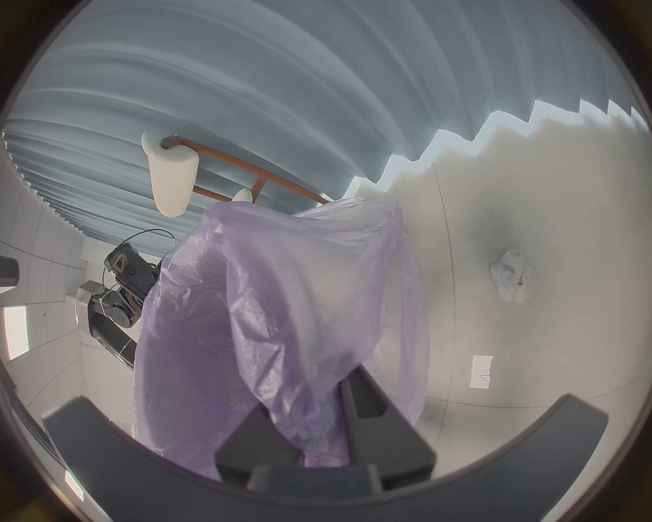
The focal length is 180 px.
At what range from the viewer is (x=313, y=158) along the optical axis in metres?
0.61

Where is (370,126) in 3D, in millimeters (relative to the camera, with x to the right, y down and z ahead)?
(144, -428, 473)

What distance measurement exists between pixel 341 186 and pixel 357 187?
0.07m

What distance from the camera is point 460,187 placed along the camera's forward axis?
406 mm

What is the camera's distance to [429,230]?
46.8 centimetres

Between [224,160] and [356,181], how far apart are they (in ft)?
1.75

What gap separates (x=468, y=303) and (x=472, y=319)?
1.67 inches

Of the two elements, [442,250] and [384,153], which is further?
[384,153]

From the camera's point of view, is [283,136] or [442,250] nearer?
[442,250]

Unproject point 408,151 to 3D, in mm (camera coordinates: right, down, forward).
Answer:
(270, -355, 487)

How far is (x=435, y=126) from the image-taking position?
41.8 centimetres

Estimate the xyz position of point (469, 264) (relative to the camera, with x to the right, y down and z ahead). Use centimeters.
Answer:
(36.4, 0.9, 36.9)

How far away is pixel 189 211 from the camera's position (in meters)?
0.86

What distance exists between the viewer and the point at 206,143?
1.461 feet

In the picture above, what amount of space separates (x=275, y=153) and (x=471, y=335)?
791 millimetres

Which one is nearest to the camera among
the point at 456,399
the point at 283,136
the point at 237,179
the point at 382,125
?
the point at 456,399

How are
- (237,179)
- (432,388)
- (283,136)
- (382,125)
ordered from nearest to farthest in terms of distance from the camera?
(432,388) → (382,125) → (283,136) → (237,179)

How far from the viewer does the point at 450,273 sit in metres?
0.40

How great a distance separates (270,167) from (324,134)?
0.25m

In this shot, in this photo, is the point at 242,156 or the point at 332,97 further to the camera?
the point at 242,156

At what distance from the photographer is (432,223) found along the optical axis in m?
0.47

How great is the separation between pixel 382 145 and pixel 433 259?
42.0cm

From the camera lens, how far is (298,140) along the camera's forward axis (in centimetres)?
55.0
